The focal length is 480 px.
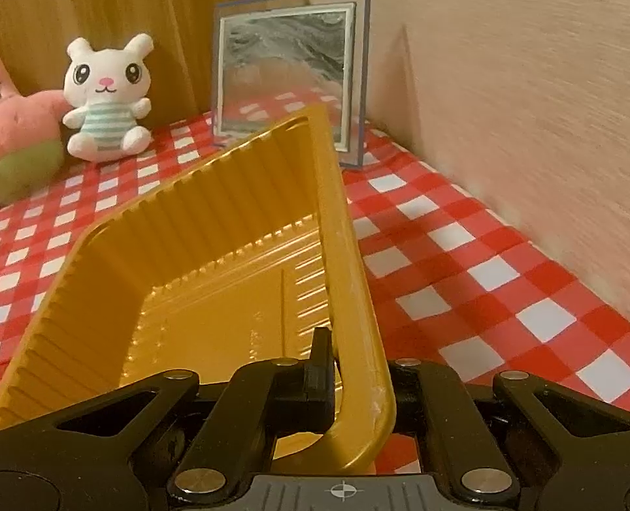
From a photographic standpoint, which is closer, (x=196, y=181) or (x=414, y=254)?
(x=196, y=181)

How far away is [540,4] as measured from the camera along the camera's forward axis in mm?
241

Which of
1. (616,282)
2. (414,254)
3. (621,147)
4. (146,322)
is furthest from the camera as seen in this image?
(414,254)

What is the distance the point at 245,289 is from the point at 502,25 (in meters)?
0.239

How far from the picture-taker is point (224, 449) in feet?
0.211

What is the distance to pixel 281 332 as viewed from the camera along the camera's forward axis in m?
0.224

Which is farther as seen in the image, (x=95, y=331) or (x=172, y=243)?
(x=172, y=243)

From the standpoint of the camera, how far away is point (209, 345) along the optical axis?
24.7 centimetres

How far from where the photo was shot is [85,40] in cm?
59.3

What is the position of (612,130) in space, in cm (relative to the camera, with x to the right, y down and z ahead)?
(16.0, -6.6, 22.2)

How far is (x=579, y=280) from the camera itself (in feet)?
0.941

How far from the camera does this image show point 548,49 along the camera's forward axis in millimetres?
251

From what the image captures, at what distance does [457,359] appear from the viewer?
256 mm

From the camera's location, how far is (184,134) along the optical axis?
656 millimetres

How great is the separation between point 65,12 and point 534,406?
739 millimetres

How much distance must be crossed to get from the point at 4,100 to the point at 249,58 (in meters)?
0.362

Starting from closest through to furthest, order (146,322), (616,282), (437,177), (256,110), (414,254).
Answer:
(616,282)
(146,322)
(414,254)
(437,177)
(256,110)

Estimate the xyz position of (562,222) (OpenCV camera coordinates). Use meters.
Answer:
(0.162, -0.020, 0.293)

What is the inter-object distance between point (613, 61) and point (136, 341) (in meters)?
0.318

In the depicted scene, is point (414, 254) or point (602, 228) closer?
point (602, 228)

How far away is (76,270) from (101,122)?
1.213 feet

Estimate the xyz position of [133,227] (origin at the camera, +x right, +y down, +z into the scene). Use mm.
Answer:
(-124, -18, 319)

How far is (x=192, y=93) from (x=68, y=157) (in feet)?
0.694
